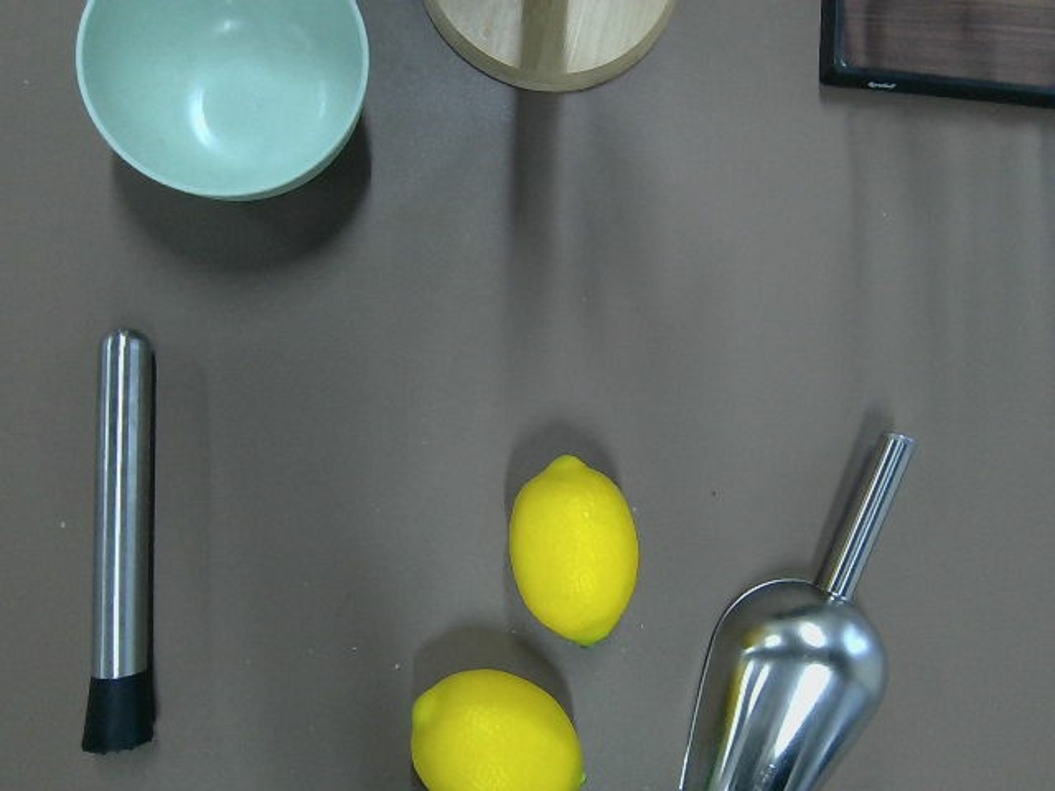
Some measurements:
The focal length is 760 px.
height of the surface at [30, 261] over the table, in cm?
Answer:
0.0 cm
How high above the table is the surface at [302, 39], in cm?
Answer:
1.6 cm
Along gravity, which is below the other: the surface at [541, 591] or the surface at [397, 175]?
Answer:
the surface at [397, 175]
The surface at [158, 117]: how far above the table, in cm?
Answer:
2.2 cm
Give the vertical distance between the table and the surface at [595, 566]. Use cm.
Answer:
5.9 cm
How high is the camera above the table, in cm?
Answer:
41.7 cm
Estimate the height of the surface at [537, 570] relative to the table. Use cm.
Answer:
5.2 cm
